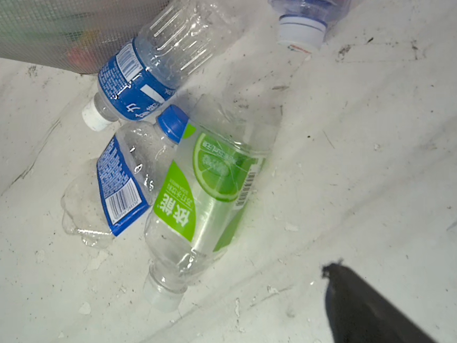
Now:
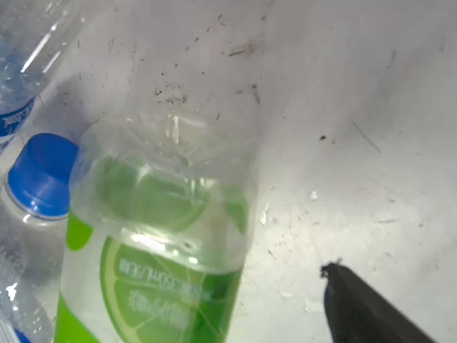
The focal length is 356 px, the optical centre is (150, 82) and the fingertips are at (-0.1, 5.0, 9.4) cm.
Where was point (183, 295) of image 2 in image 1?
[224, 159]
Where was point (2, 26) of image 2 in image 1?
[182, 48]
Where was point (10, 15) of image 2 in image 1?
[186, 45]
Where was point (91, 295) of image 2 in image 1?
[187, 156]
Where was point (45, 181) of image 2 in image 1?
[176, 122]
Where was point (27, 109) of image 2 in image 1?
[174, 91]
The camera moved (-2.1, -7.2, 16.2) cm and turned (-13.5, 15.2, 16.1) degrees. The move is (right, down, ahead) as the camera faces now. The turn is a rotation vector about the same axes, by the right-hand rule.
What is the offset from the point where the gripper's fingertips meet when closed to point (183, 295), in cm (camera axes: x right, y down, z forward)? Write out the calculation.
In image 1: (224, 159)
Lens distortion: small
Without the rotation = (224, 159) rotated by (13.5, -15.2, -16.1) degrees = (135, 64)
Shift in y = 64 − 295 = -231 px
Pixels from centre = 64 − 82 = -18 px
Depth = (focal length × move down − pixels from centre × move ahead) / shift = (356 × (-7.2) − (-18) × 16.2) / (-231) = (-2563.2 − (-291.6)) / (-231) = -2271.6 / (-231) = 9.8 cm
Right of the camera ≈ 0.9 cm
Down from the camera ≈ 5.5 cm
Offset = (right, down, depth) − fingertips = (0.9, 5.5, 9.8) − (-0.1, 5.0, 9.4) = (1.0, 0.5, 0.4) cm
Is that point where the fingertips would close? yes
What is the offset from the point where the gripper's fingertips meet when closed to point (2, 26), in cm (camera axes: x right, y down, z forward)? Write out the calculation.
In image 1: (182, 48)
Lens distortion: small
Without the rotation = (182, 48) rotated by (13.5, -15.2, -16.1) degrees = (63, -35)
Shift in x = 63 − 2 = 61 px
Pixels from centre = 63 − 150 = -87 px
Depth = (focal length × move right − pixels from centre × move ahead) / shift = (356 × (-2.1) − (-87) × 16.2) / 61 = (-747.6 − (-1409.4)) / 61 = 661.8 / 61 = 10.8 cm
Right of the camera = (x − centre x) × depth / focal length = (2 − 150) × 10.8 / 356 = -4.5 cm
Down from the camera = (y − centre y) × depth / focal length = (26 − 82) × 10.8 / 356 = -1.7 cm
Offset = (right, down, depth) − fingertips = (-4.5, -1.7, 10.8) − (-0.1, 5.0, 9.4) = (-4.4, -6.7, 1.4) cm
Is that point where the fingertips would close? no
